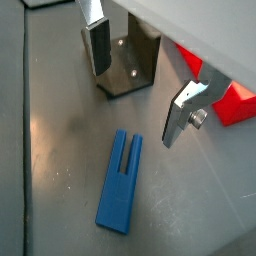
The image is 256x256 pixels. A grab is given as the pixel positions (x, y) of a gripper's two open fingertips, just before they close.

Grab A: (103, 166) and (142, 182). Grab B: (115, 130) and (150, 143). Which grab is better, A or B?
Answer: A

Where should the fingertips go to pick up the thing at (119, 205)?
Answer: [[100, 171], [144, 185]]

